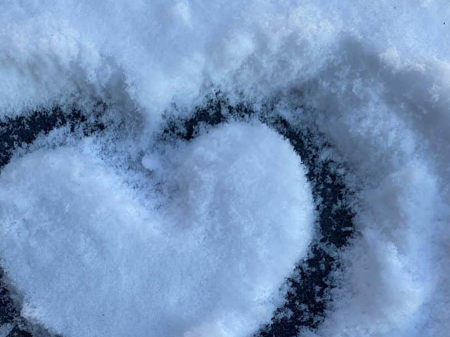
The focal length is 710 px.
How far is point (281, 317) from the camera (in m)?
0.638
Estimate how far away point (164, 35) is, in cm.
63.2
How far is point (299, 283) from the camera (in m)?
0.639
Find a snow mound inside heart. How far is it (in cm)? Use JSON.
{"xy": [153, 251], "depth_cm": 62.1}
